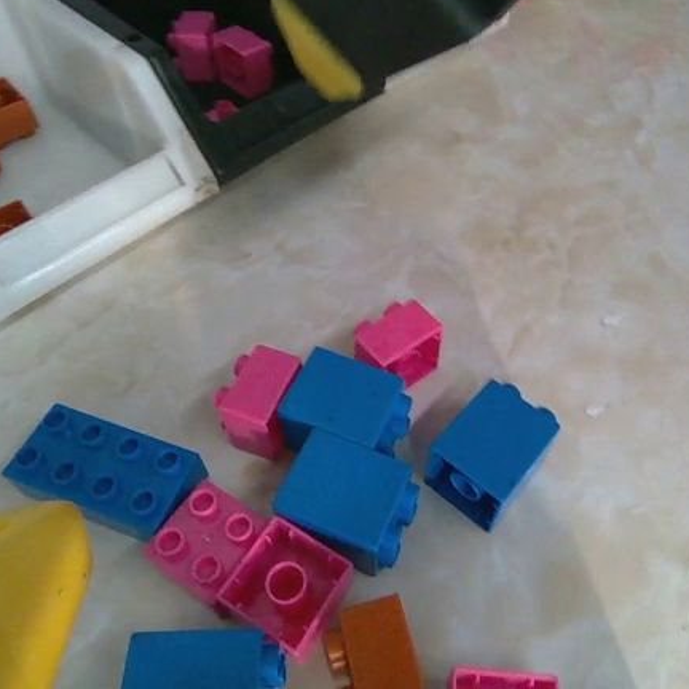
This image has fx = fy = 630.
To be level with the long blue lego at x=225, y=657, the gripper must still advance 4.7cm.
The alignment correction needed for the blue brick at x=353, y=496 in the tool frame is 1.5cm to the left and 7.6cm down.
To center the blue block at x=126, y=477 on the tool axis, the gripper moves 9.8cm to the left and 8.0cm down.
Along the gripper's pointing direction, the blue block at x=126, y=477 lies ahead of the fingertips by 10.5cm.
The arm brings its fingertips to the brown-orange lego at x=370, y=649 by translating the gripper 0.8cm to the left, 9.6cm down and 5.0cm forward.
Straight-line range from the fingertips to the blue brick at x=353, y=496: 12.0cm.
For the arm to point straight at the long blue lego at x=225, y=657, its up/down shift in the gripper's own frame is 9.6cm down.
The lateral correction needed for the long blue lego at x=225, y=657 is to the left.
